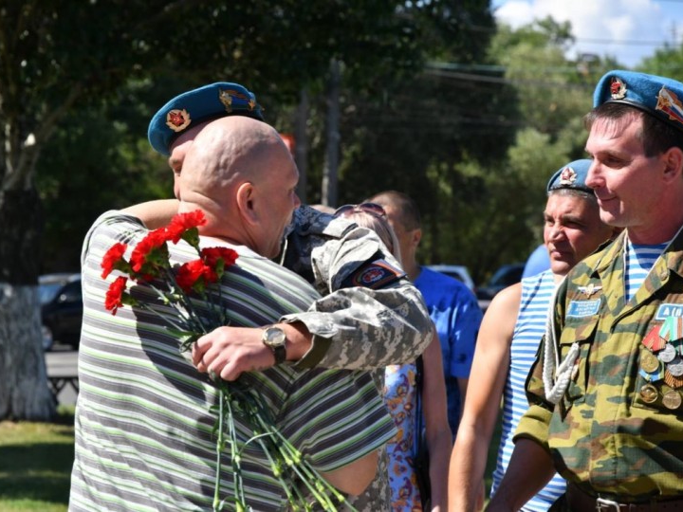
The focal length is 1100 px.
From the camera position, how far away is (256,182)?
2.41m

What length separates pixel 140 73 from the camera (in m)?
12.0

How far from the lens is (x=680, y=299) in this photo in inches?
105

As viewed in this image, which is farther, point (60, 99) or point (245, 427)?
point (60, 99)

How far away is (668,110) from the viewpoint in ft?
9.04

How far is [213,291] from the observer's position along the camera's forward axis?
2.36 m

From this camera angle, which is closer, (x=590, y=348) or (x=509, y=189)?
(x=590, y=348)

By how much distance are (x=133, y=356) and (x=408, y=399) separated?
6.98ft

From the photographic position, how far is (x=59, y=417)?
13.0 metres

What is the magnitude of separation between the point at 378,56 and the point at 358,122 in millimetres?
21755

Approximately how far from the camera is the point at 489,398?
12.7 feet

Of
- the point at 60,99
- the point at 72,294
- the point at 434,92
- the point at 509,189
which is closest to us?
the point at 60,99

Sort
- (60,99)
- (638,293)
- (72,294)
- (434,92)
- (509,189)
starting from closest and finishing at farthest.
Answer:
1. (638,293)
2. (60,99)
3. (72,294)
4. (434,92)
5. (509,189)

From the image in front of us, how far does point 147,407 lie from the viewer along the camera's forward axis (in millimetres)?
2355

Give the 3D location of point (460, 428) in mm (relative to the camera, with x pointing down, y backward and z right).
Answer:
(593, -3807, 410)

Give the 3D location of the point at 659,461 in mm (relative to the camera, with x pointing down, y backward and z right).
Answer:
(484, -2602, 750)

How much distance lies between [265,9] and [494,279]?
20011mm

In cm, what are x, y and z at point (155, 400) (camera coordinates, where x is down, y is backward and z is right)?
(31, -235, -40)

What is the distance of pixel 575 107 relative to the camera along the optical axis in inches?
2114

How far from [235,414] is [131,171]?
32.5 metres

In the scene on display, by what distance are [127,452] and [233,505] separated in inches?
10.7

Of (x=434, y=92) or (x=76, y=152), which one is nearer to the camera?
(x=76, y=152)

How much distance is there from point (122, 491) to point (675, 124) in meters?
1.59
